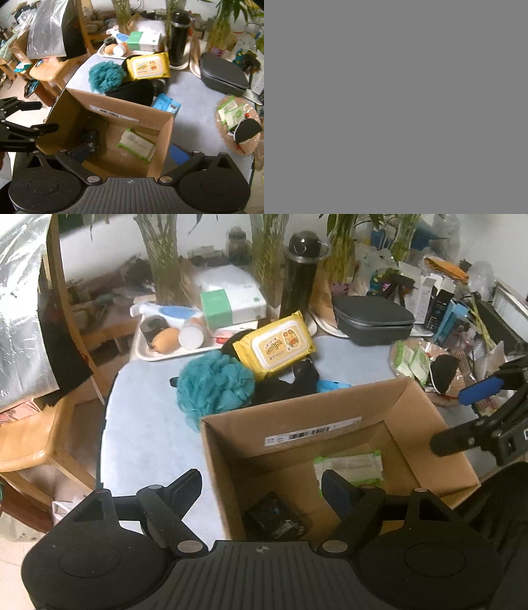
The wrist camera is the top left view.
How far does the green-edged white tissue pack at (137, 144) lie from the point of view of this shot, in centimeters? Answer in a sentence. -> From where the picture was taken, the green-edged white tissue pack at (137, 144) is about 33.2 cm away.
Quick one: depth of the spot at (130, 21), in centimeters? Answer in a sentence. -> The spot at (130, 21) sits 48.6 cm from the camera.
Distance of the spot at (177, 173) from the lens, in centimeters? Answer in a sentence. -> The spot at (177, 173) appears at a camera distance of 6.0 cm.
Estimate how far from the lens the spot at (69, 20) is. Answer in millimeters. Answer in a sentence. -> In camera coordinates, the spot at (69, 20) has a depth of 506 mm.
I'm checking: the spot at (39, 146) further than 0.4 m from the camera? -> No.
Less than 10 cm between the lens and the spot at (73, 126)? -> No.
